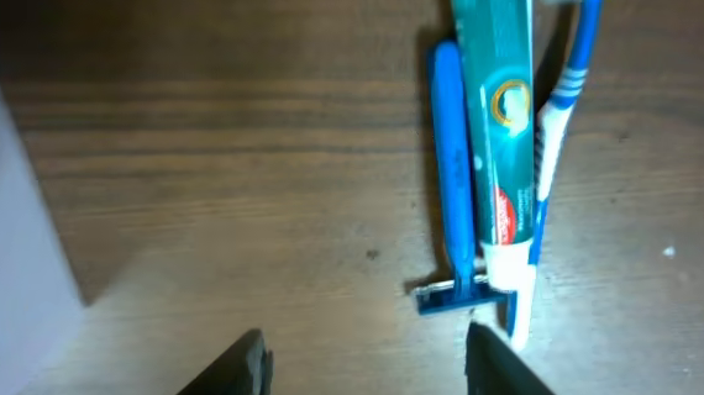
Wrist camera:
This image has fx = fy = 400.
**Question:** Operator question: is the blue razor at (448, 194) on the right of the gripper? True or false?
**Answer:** True

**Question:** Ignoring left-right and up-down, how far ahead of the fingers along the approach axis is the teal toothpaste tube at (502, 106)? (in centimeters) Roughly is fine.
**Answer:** Approximately 7 cm

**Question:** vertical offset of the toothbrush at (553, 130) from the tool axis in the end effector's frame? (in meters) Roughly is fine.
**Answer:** Up: 0.03 m

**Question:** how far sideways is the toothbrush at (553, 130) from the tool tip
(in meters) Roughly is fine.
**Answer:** Right: 0.08 m

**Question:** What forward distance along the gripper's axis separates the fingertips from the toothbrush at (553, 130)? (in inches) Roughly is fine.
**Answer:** Approximately 3 in

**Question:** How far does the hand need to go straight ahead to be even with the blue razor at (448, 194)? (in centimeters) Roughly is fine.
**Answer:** Approximately 7 cm

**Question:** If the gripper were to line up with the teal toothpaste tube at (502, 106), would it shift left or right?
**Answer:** Right

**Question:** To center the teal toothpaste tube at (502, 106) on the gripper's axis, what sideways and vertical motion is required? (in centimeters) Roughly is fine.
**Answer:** Right: 5 cm, up: 4 cm

